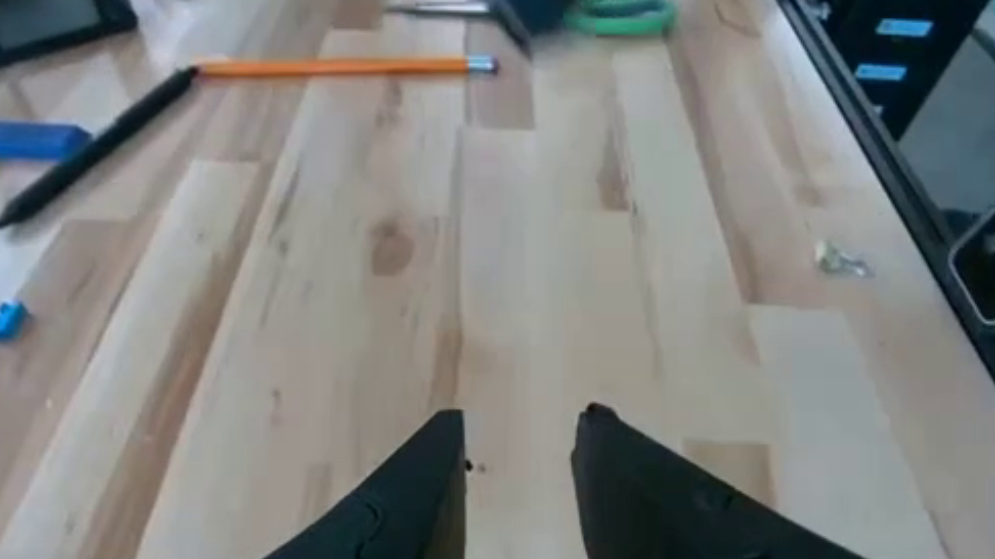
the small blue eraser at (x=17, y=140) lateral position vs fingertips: 23.4cm to the left.
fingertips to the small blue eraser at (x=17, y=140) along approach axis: 23.8cm.
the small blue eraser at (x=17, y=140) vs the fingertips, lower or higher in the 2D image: Higher.
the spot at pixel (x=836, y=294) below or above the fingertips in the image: Above.
